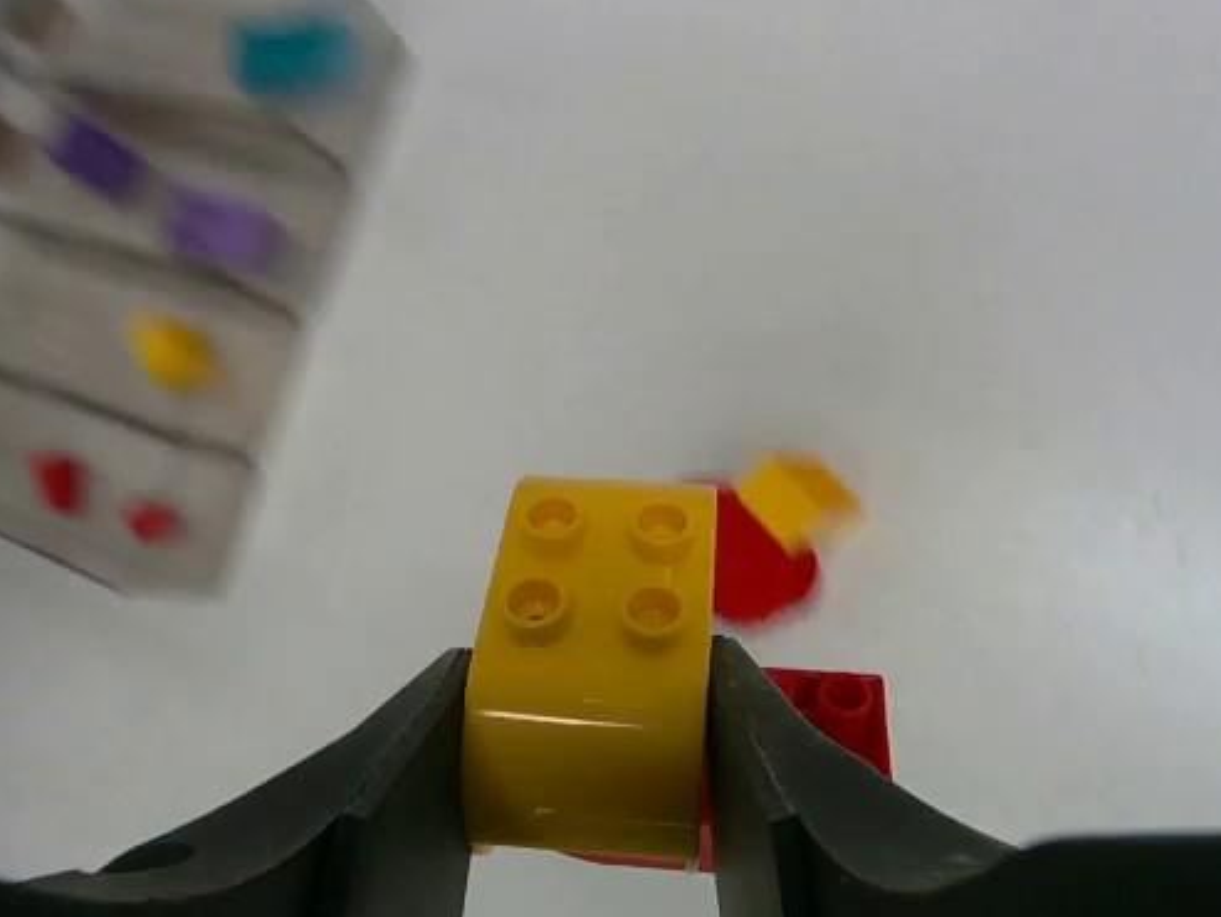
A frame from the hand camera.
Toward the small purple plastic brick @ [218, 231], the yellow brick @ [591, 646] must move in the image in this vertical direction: up.
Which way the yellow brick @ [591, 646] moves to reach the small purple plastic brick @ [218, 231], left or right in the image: left.
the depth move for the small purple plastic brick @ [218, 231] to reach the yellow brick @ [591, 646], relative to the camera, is closer
